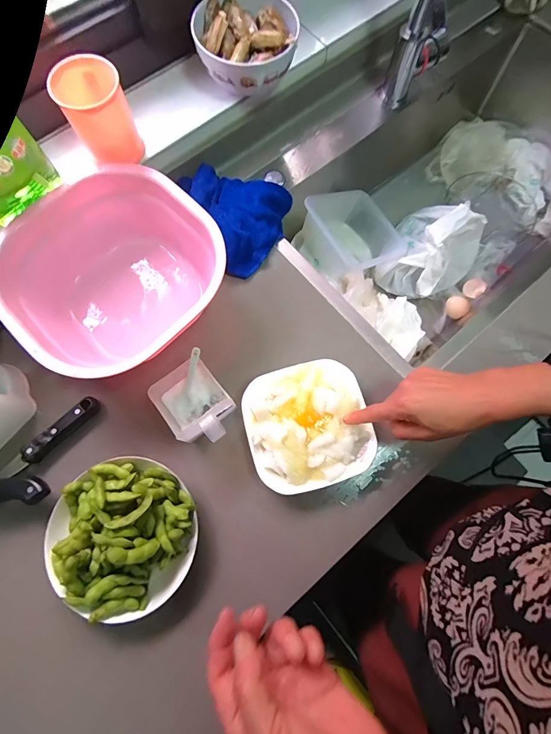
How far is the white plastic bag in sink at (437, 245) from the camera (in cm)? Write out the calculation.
Edge pixels: (375, 282), (485, 217)
Actual size ≈ 24.8 cm
Apparent size = √((485 − 375)² + (282 − 217)²) = 128 px
Focal length ≈ 340 px
Depth = focal length × actual size ÷ apparent size = 340 × 24.8 ÷ 128 = 65.9 cm
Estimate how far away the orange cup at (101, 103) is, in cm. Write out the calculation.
Edge pixels: (74, 54), (114, 164)
Actual size ≈ 16.0 cm
Apparent size = √((114 − 74)² + (164 − 54)²) = 117 px
Depth = focal length × actual size ÷ apparent size = 340 × 16.0 ÷ 117 = 46.5 cm
